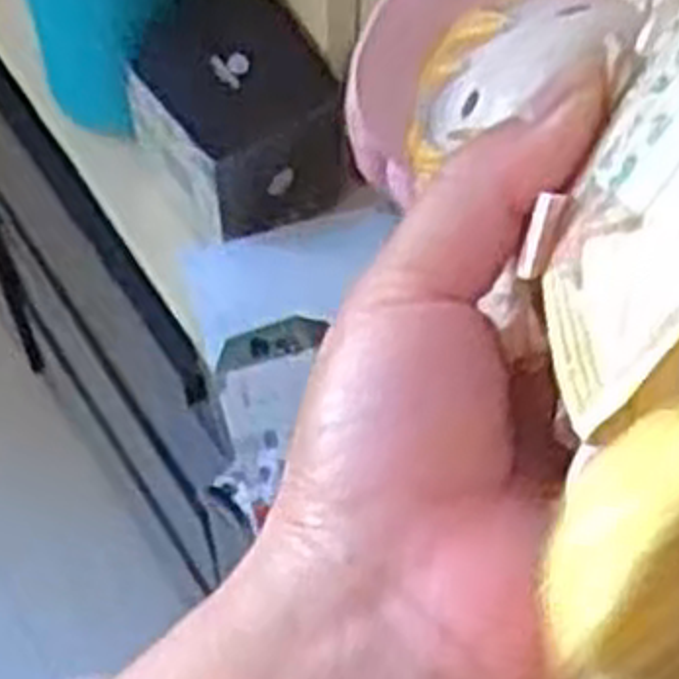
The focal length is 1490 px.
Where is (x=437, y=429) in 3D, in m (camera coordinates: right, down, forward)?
(0.017, 0.016, 0.259)

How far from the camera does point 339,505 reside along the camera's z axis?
0.841ft

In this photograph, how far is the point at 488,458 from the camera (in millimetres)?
260

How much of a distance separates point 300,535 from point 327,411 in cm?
2.2

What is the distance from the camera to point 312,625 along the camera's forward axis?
0.825ft

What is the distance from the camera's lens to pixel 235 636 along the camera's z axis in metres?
0.258

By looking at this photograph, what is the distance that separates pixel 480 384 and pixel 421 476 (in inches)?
0.87

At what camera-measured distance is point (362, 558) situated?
0.252 metres

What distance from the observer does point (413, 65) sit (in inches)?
13.53

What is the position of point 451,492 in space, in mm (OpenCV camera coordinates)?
(19, 26, 256)

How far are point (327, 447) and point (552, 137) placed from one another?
2.72 inches

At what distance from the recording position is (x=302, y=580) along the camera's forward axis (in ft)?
0.837

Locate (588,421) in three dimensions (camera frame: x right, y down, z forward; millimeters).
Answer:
(36, 12, 218)

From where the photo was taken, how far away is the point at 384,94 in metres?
0.343

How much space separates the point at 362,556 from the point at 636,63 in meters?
0.101

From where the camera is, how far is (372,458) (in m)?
0.256
